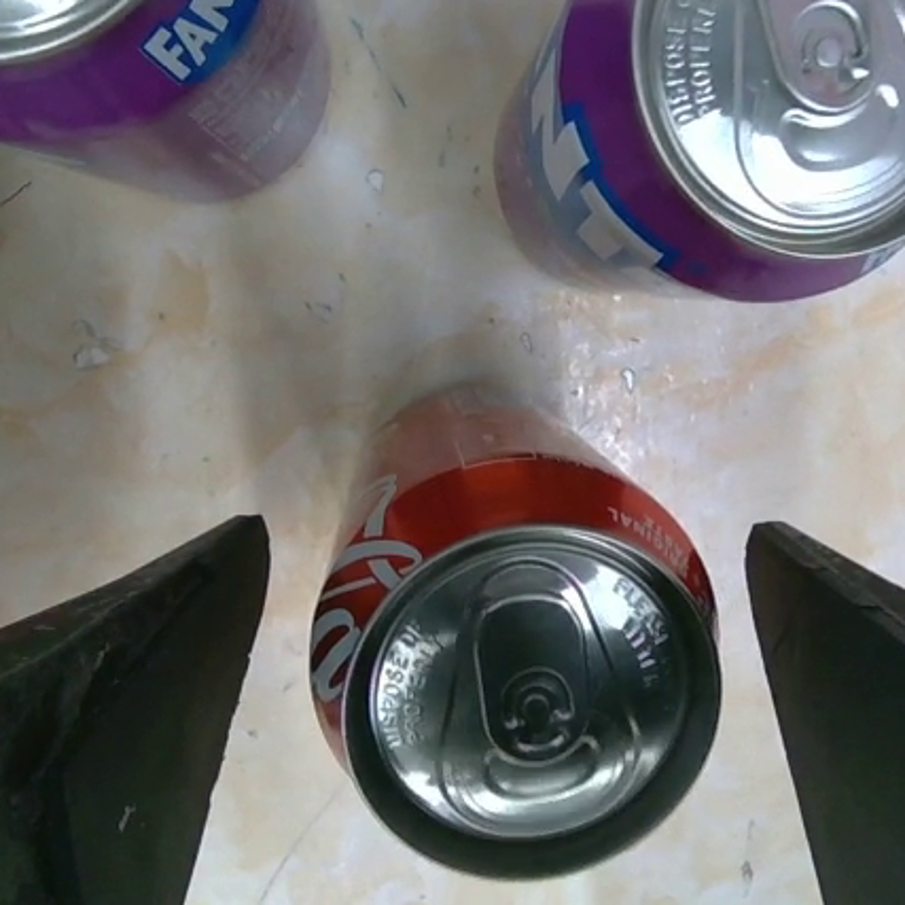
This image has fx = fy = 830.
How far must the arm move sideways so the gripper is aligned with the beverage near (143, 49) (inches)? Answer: Left: 1.8 inches
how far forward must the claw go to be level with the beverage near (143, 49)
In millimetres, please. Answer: 22 millimetres
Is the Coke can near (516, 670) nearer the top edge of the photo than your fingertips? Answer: No
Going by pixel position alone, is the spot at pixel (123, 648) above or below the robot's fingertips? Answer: Below
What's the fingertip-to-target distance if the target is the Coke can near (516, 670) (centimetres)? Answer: 3.8 centimetres
